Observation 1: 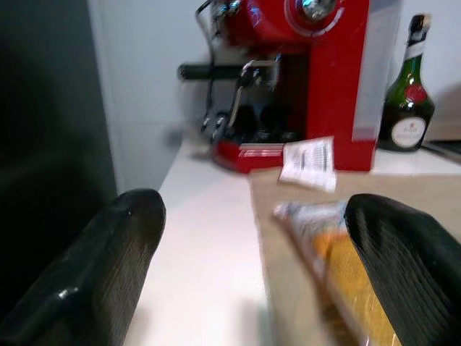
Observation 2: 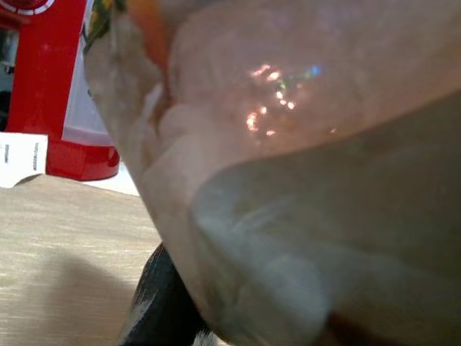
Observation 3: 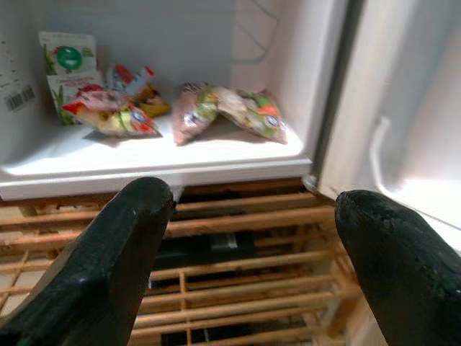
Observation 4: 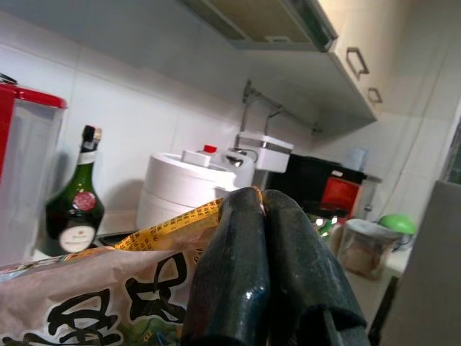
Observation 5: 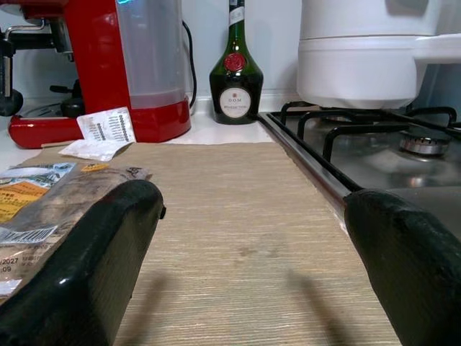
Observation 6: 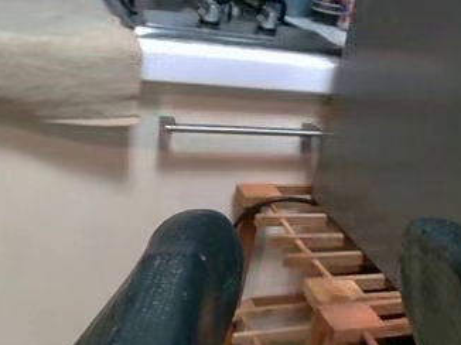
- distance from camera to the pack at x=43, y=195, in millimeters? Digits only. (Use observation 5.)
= 214
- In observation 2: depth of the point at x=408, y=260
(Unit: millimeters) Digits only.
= 45
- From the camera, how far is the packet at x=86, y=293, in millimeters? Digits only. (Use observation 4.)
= 106
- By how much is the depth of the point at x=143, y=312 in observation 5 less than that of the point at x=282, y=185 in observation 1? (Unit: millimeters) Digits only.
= 249
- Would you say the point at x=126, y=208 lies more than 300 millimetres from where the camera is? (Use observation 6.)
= Yes
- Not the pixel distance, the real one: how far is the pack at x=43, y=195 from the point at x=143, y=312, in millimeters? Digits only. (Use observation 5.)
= 136
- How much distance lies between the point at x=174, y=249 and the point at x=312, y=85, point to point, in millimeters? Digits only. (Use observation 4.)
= 1066
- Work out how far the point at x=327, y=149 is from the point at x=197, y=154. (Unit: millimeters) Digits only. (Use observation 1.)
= 229
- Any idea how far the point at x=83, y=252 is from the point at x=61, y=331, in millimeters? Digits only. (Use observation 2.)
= 83
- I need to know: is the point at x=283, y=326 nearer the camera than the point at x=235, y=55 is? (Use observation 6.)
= No
